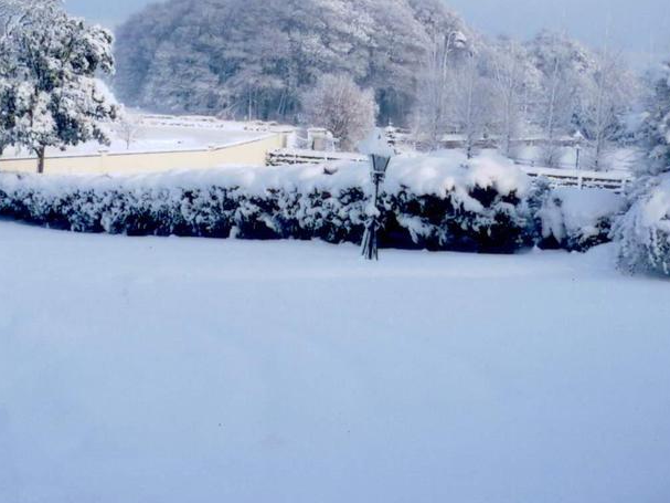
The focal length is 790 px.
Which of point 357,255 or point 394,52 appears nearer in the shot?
point 357,255

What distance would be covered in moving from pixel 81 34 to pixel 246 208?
1028cm

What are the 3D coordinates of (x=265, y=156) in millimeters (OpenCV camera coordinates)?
(-3513, -4770, 39581)

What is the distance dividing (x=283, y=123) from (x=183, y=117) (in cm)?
794

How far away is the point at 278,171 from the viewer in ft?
45.5

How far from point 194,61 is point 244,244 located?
54.1 meters

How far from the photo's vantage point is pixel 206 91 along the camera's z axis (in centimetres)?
6395

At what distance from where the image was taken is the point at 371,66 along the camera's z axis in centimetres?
6201

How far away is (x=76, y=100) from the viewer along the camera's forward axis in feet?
69.7

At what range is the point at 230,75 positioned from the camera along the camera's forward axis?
6396 cm

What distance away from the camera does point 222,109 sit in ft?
210

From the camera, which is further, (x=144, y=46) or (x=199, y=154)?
(x=144, y=46)

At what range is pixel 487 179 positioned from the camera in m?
12.3

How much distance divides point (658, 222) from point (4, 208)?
14675 millimetres

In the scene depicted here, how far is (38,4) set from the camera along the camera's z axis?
27.8 meters

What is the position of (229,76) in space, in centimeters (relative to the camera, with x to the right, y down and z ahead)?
(-868, -1427, 6396)

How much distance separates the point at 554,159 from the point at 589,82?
26.1 ft

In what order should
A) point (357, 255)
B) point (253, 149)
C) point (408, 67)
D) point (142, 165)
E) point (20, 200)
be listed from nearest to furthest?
point (357, 255) → point (20, 200) → point (142, 165) → point (253, 149) → point (408, 67)

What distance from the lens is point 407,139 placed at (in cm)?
4822

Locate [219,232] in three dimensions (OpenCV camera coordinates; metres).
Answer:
(-2.12, -0.34, 14.31)

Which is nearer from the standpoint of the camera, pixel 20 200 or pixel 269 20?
pixel 20 200

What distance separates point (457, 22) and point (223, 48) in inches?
766

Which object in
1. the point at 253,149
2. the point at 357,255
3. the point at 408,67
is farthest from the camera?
the point at 408,67
